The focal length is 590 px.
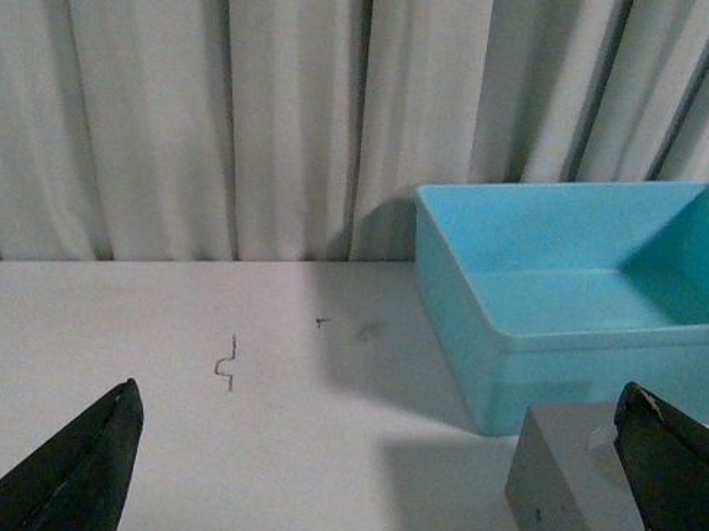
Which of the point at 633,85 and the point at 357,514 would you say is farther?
the point at 633,85

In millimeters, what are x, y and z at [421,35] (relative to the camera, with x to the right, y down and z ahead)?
(56, -194, 497)

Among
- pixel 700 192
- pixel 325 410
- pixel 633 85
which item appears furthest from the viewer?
pixel 700 192

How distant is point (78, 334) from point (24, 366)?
53 mm

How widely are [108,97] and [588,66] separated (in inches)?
17.11

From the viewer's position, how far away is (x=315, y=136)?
55.3 cm

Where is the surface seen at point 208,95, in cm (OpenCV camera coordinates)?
(-13.3, -15.4, 52.3)

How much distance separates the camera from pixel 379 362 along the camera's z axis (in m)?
0.505

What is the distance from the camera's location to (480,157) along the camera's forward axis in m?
0.597

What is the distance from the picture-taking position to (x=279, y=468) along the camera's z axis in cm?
40.3

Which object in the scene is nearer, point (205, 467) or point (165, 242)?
point (205, 467)

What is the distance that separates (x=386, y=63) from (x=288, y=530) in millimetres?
378

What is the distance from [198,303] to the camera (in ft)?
1.832

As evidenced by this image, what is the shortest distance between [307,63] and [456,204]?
19.7 cm

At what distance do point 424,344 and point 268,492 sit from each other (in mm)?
203

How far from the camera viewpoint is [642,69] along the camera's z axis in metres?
0.545

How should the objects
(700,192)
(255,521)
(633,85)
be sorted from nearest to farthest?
(255,521) < (633,85) < (700,192)

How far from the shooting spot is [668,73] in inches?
21.70

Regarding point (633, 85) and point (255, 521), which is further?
point (633, 85)

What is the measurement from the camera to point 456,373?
0.490 m

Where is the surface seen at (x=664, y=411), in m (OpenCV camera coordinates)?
(0.048, 0.023, 0.093)

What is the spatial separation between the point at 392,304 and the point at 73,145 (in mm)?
346

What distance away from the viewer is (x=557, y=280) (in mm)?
630
